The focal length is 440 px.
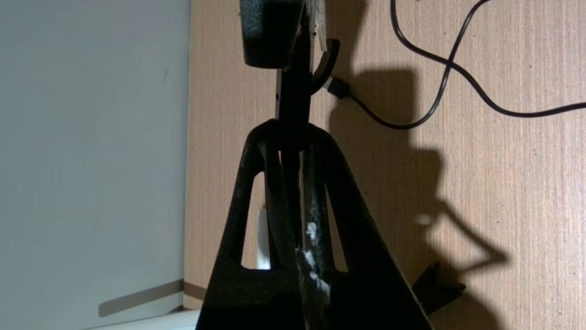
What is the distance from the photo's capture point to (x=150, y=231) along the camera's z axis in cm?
50.4

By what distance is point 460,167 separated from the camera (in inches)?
14.96

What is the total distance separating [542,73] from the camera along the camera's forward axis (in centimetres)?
35.1

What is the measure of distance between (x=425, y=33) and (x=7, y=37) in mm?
376

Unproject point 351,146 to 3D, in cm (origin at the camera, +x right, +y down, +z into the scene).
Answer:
(5.5, -1.8, 43.3)

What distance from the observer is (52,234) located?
40.3 cm

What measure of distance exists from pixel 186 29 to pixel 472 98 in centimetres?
35.9

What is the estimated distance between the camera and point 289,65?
0.11 meters

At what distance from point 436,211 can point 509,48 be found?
5.67 inches

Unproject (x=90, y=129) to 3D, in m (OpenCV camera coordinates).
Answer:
(-0.213, -0.037, 0.439)

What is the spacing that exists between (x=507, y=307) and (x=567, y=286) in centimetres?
4.4

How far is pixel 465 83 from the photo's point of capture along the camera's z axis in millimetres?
381

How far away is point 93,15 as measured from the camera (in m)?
0.44

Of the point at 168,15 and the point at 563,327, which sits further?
the point at 168,15

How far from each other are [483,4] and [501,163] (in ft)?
0.43

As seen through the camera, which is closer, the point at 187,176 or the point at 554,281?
the point at 554,281

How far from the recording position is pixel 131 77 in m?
0.48

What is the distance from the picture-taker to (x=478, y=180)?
1.221 feet

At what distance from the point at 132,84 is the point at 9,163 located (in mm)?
163

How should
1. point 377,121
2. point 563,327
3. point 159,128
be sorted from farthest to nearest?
point 159,128 > point 377,121 > point 563,327

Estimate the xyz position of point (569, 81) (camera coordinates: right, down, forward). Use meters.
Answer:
(0.202, -0.062, 0.342)

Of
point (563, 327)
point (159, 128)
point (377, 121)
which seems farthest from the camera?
point (159, 128)
